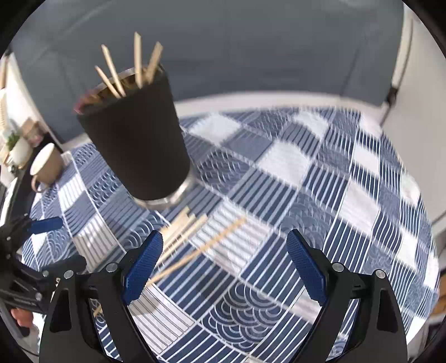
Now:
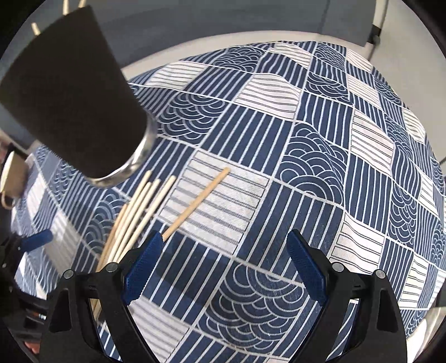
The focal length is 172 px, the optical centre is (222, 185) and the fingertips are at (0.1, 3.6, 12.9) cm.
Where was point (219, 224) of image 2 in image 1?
[232, 254]
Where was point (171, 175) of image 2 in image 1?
[203, 214]
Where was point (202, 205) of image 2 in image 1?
[223, 239]
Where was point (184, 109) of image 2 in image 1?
[219, 162]
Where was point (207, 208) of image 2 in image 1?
[225, 242]
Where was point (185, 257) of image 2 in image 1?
[204, 271]
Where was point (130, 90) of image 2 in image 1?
[182, 138]
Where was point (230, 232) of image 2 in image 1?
[238, 260]
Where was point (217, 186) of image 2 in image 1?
[235, 228]
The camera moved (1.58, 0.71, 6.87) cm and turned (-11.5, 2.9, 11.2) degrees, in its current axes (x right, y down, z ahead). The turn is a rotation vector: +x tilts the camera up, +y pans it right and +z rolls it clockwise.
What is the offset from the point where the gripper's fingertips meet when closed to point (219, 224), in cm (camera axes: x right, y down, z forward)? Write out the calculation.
In image 1: (232, 254)
Lens distortion: too large to triangulate
Depth by eye: about 13.6 cm
Right of the camera = (x - centre x) * depth / focal length = (219 - 222) * 13.6 / 172 = -0.2 cm
Down from the camera = (y - centre y) * depth / focal length = (224 - 185) * 13.6 / 172 = 3.1 cm
From the fingertips = (right, down, depth) - fingertips = (-0.2, 3.1, 13.6) - (0.1, 3.6, 12.9) = (-0.3, -0.5, 0.7) cm
If I closed now, would that point be between the fingertips? maybe
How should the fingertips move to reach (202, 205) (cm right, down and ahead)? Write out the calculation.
In image 1: (223, 239)
Lens distortion: small
Without the rotation = (223, 239) rotated by (11.5, -2.9, -11.2) degrees = (221, 203)
Disparity in x = 221 - 202 = 19 px
Pixels from centre = 221 - 222 = -1 px
Depth = (focal length * move right - pixels from centre * move ahead) / disparity = (172 * 1.58 - (-1) * 6.87) / 19 = (271.76 - (-6.87)) / 19 = 278.63 / 19 = 14.7 cm
Right of the camera = (x - centre x) * depth / focal length = (202 - 222) * 14.7 / 172 = -1.7 cm
Down from the camera = (y - centre y) * depth / focal length = (205 - 185) * 14.7 / 172 = 1.7 cm
From the fingertips = (right, down, depth) - fingertips = (-1.7, 1.7, 14.7) - (0.1, 3.6, 12.9) = (-1.8, -1.9, 1.8) cm
If I closed now, would that point be between the fingertips? no
